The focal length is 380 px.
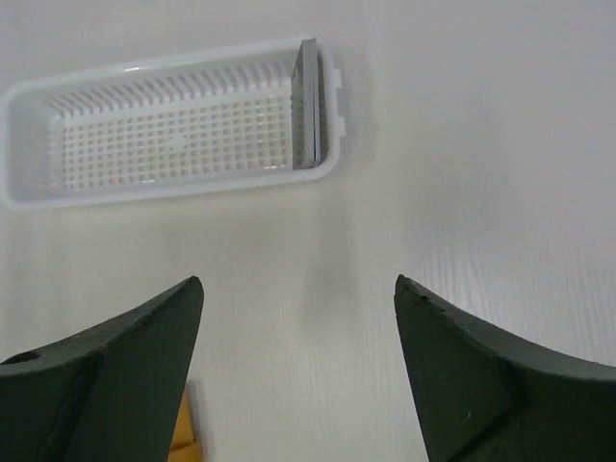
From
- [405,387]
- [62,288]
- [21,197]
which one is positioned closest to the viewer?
[405,387]

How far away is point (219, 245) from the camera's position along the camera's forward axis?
1.000 ft

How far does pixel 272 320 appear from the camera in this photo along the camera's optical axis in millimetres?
294

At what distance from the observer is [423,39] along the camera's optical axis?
0.296 m

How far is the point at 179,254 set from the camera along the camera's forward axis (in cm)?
30.9

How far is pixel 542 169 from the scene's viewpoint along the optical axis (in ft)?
0.904

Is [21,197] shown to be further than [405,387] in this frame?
Yes

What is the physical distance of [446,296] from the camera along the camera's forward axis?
277mm

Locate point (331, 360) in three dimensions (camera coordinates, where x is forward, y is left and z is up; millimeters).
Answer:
(285, -18, -95)

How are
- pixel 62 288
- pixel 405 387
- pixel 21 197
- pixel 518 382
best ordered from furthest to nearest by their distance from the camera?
pixel 62 288 → pixel 21 197 → pixel 405 387 → pixel 518 382

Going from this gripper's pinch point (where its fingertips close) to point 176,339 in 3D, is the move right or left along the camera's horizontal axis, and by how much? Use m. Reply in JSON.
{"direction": "left", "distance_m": 0.037}

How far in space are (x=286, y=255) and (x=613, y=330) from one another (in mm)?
238

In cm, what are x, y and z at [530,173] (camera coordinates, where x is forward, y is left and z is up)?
(27.6, -16.5, 4.5)

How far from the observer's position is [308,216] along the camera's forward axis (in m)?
0.297

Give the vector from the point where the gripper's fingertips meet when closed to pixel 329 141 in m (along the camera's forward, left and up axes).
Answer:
(0.107, -0.018, 0.083)

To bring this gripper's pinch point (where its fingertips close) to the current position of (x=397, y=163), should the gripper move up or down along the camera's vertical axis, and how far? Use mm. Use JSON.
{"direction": "up", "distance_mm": 75}

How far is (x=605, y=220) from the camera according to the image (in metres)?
0.267

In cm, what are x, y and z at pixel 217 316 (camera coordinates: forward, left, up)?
(30.0, 7.2, -6.5)

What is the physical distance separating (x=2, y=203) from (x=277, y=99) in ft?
0.875

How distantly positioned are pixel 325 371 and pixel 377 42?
26.1 centimetres

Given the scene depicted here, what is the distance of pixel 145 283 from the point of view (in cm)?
31.1

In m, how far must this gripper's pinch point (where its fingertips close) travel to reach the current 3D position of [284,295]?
0.148

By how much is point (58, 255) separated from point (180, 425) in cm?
18.0

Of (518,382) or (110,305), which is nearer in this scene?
(518,382)

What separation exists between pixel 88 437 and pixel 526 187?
0.298 metres

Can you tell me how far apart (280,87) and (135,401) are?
0.886ft

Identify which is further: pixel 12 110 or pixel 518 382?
pixel 12 110
